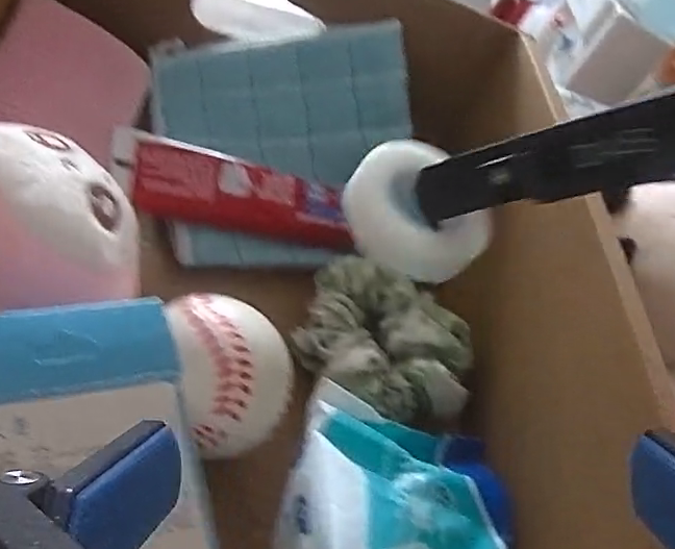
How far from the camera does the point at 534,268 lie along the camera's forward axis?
324 millimetres

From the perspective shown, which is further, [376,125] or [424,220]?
[376,125]

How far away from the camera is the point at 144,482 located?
4.93 inches

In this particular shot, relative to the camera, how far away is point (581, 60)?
126.6cm

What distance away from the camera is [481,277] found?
36.3 centimetres

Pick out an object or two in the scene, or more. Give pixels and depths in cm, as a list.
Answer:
- blue carton [61, 390]: 20.1 cm
- teal cloth [291, 88]: 40.3 cm
- pink sponge [56, 72]: 33.3 cm
- red toothpaste tube [239, 192]: 34.6 cm
- tape roll [405, 218]: 23.2 cm
- green scrunchie [384, 338]: 33.7 cm

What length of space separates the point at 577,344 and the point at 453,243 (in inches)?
3.16

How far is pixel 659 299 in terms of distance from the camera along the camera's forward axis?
1.069ft

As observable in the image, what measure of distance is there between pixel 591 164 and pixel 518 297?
0.521ft

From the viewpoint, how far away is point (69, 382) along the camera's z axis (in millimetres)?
203

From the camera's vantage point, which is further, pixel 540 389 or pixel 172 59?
pixel 172 59

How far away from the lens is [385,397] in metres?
0.31

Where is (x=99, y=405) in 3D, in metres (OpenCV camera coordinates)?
(-0.065, 0.036, 0.205)

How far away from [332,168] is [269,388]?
6.87 inches

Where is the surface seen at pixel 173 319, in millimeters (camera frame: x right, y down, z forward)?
(-54, 15, 254)

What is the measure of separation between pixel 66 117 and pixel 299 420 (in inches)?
6.48

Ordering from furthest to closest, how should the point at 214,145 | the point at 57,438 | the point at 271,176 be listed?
the point at 214,145, the point at 271,176, the point at 57,438

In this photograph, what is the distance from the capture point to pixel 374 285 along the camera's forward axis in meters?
0.35
